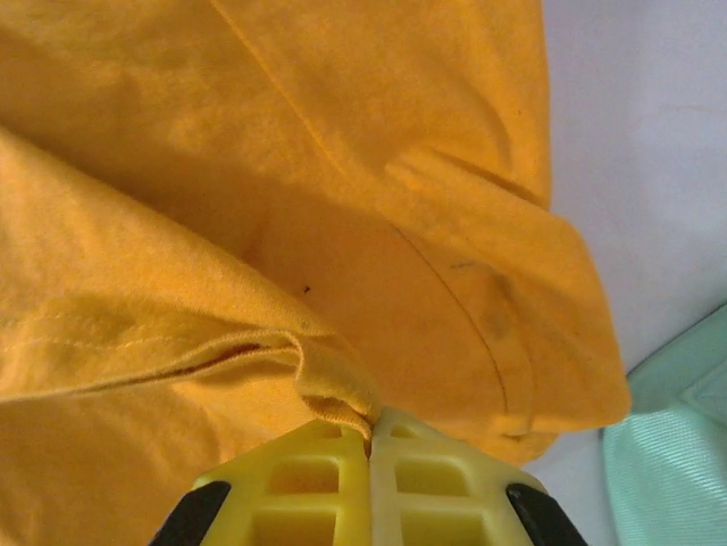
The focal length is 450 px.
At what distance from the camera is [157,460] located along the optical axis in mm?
145

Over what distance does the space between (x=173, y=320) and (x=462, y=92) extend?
112 millimetres

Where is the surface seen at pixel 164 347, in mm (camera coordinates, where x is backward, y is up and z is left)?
(-119, -20, 53)

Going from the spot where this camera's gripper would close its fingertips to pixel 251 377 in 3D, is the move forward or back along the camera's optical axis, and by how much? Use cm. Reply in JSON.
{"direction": "forward", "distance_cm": 3.8}

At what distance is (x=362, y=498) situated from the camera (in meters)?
0.060

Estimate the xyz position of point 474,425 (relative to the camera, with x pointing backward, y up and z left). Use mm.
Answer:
(-176, -60, -45)

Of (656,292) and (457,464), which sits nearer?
(457,464)

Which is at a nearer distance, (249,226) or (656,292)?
(249,226)

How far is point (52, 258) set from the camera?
0.117 meters

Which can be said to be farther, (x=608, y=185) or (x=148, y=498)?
(x=608, y=185)

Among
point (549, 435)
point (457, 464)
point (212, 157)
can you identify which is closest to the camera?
point (457, 464)

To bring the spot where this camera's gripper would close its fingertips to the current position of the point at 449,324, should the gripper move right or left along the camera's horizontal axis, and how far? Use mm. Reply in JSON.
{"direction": "right", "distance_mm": 31}

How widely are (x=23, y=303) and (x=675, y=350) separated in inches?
10.90

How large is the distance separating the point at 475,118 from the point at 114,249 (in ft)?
0.378

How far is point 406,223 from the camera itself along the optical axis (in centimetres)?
15.1

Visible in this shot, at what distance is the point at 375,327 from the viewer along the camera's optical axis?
15.9cm

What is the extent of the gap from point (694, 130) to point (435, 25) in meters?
0.137

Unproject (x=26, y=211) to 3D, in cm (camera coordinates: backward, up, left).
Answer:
(-11.1, 1.6, 8.4)

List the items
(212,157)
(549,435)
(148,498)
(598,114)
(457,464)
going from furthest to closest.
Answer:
(549,435)
(598,114)
(148,498)
(212,157)
(457,464)

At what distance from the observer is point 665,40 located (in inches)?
6.75

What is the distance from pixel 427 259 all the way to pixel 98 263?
0.102 m

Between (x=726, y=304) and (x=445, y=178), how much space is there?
8.18 inches

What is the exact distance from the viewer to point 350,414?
0.276 ft

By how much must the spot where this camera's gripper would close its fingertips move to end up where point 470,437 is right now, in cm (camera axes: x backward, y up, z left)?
(-9.0, -3.4, -4.4)

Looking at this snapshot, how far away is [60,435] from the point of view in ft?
0.441

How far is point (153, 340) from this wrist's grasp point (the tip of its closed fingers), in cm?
6.5

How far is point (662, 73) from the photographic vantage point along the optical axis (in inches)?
6.95
